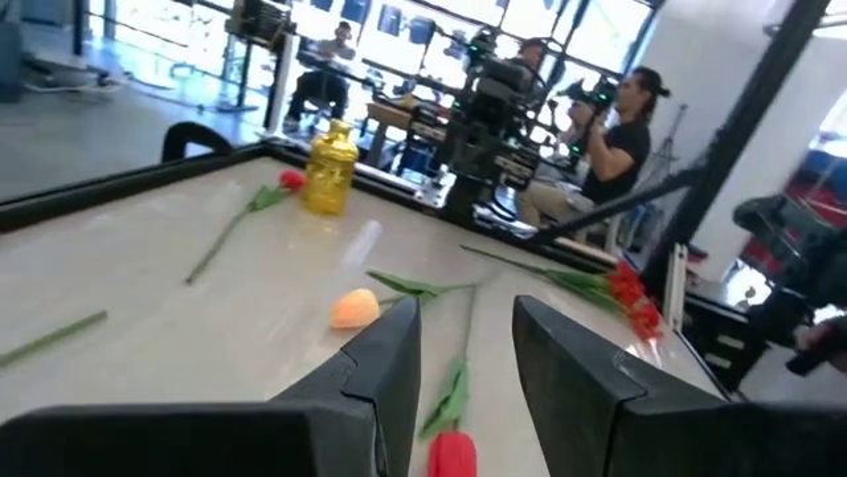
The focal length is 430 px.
Input: Which way would a fan aimed from the thin green stem at <66, 331> at the broad green leaf at <442, 419> push the air, right or left as seen by the camera?
Output: right
Input: Which way, left or right, would I slide the gripper in a photo edit to move it toward the thin green stem at <66, 331>?
Output: left
Input: Scanning the photo bottom row first and moving up, which gets encountered earlier, the broad green leaf at <442, 419> or the thin green stem at <66, 331>?
Output: the broad green leaf
